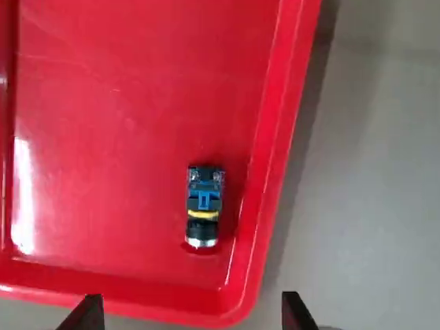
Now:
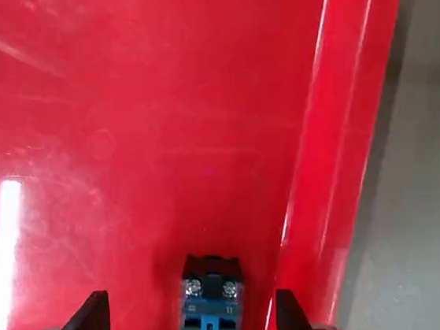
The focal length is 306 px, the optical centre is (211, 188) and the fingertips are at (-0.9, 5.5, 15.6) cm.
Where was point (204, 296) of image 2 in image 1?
[201, 179]
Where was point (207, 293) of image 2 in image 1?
[202, 178]
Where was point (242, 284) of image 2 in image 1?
[224, 174]
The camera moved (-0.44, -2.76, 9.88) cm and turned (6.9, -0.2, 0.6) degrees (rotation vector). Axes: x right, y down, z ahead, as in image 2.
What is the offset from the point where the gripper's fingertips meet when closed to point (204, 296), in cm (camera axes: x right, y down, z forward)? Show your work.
Match in image 1: (201, 179)
Lens distortion: small
With the camera's turn undone = (201, 179) rotated by (-6.9, 0.2, -0.6) degrees = (202, 216)
Shift in y = 216 − 296 = -80 px
Pixels from centre = 216 − 188 = 28 px
Depth = (focal length × move down − pixels from centre × move ahead) / shift = (306 × (-2.76) − 28 × 9.88) / (-80) = (-844.56 − 276.64) / (-80) = -1121.2 / (-80) = 14.0 cm
Right of the camera = (x − centre x) × depth / focal length = (204 − 211) × 14.0 / 306 = -0.3 cm
Down from the camera = (y − centre y) × depth / focal length = (296 − 188) × 14.0 / 306 = 4.9 cm
Offset = (right, down, depth) − fingertips = (-0.3, 4.9, 14.0) − (-0.9, 5.5, 15.6) = (0.6, -0.6, -1.6) cm
Between the fingers? yes
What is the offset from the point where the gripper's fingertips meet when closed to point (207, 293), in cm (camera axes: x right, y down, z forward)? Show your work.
Match in image 1: (202, 178)
Lens distortion: small
With the camera's turn undone = (202, 178) rotated by (-6.9, 0.2, -0.6) degrees = (203, 215)
Shift in y = 215 − 293 = -78 px
Pixels from centre = 215 − 188 = 27 px
Depth = (focal length × move down − pixels from centre × move ahead) / shift = (306 × (-2.76) − 27 × 9.88) / (-78) = (-844.56 − 266.76) / (-78) = -1111.32 / (-78) = 14.2 cm
Right of the camera = (x − centre x) × depth / focal length = (207 − 211) × 14.2 / 306 = -0.2 cm
Down from the camera = (y − centre y) × depth / focal length = (293 − 188) × 14.2 / 306 = 4.9 cm
Offset = (right, down, depth) − fingertips = (-0.2, 4.9, 14.2) − (-0.9, 5.5, 15.6) = (0.7, -0.6, -1.4) cm
Between the fingers? yes
